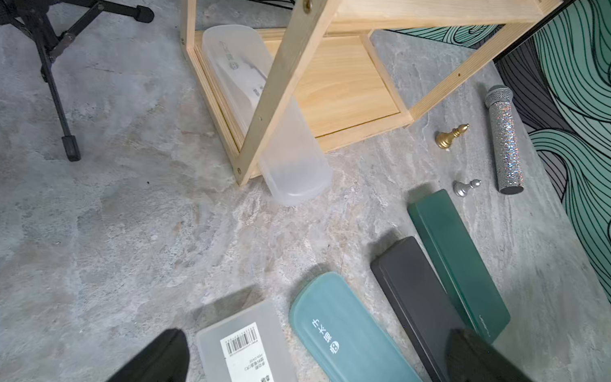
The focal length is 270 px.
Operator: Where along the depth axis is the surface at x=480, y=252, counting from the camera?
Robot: 43.5 centimeters
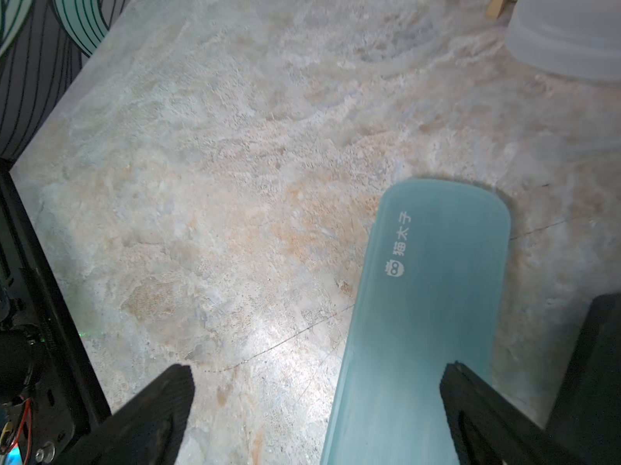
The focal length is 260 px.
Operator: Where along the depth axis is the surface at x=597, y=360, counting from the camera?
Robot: 11.9 centimeters
